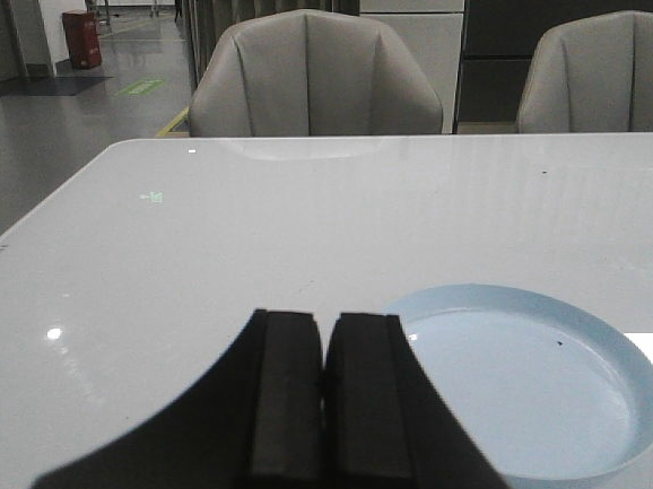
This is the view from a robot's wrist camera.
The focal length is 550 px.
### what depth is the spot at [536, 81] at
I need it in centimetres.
The estimated depth of the spot at [536, 81] from the camera is 100.0 cm.

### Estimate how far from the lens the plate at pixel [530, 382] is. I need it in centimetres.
The range from the camera to the plate at pixel [530, 382] is 37.4 cm.

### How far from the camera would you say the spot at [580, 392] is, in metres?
In camera coordinates, the spot at [580, 392] has a depth of 0.364 m.

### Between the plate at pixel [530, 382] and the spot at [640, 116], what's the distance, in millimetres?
Going straight from the plate at pixel [530, 382] to the spot at [640, 116] covers 880 mm.

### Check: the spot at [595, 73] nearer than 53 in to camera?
yes

